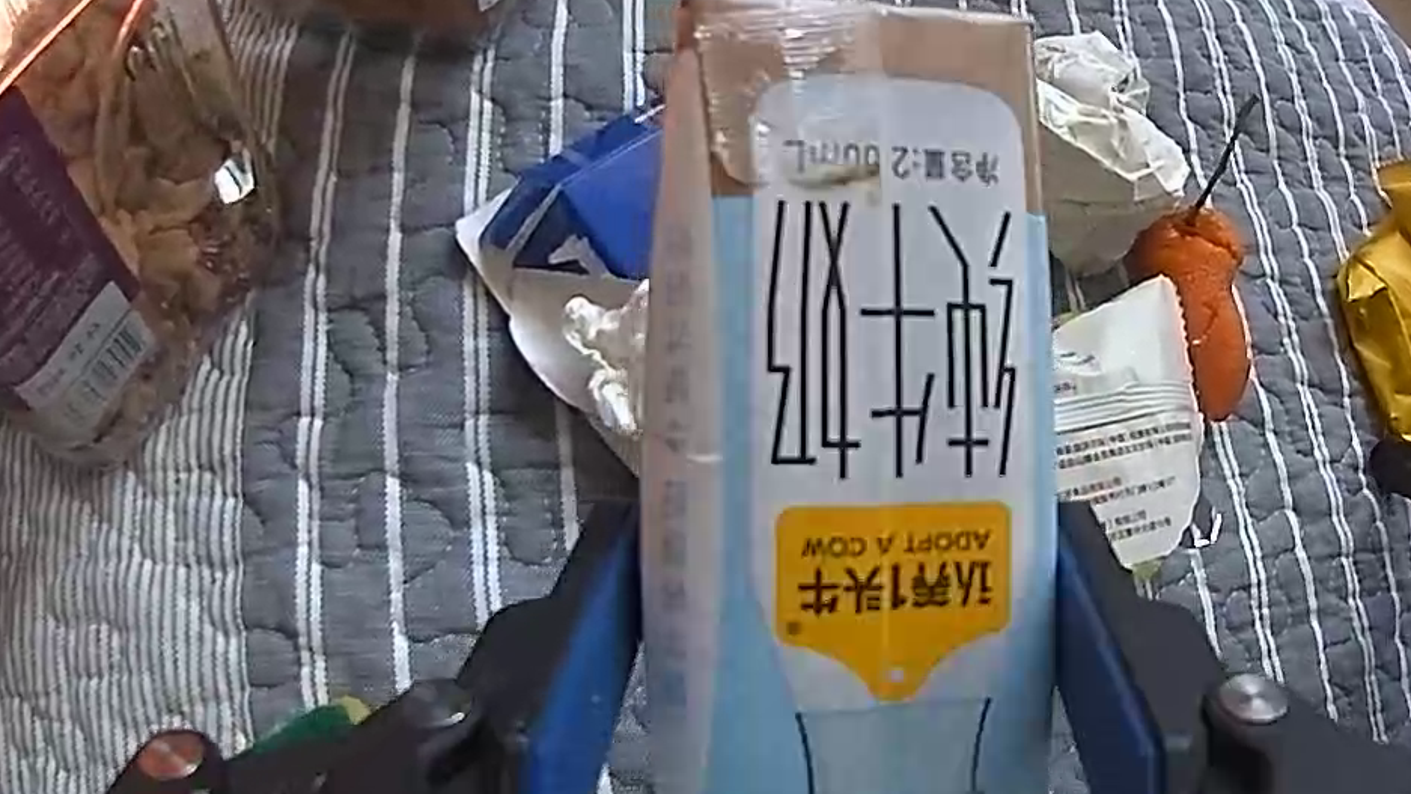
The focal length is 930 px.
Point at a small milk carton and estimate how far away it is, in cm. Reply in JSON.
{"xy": [850, 395], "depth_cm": 10.1}
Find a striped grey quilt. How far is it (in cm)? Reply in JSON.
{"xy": [440, 470], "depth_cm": 19.8}
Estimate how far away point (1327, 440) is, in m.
0.28
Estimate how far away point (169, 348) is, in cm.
17.4
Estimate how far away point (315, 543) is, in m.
0.18
